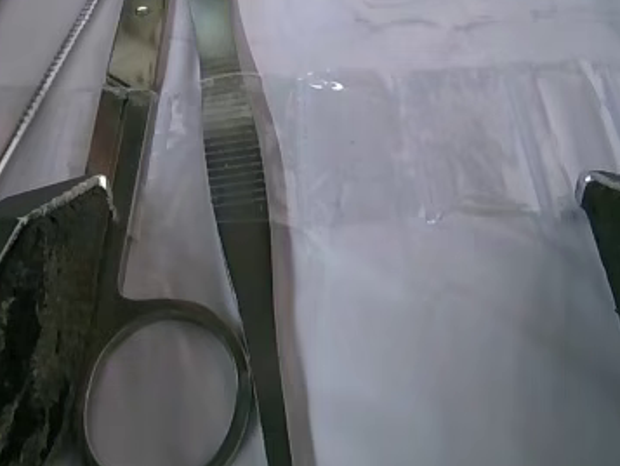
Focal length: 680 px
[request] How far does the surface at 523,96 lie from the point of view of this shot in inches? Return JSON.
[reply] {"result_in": 4.6}
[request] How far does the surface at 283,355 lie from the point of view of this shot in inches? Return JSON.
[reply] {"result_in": 3.9}
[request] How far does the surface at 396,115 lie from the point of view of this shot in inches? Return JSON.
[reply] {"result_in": 4.7}
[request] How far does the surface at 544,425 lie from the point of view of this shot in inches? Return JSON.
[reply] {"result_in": 3.6}
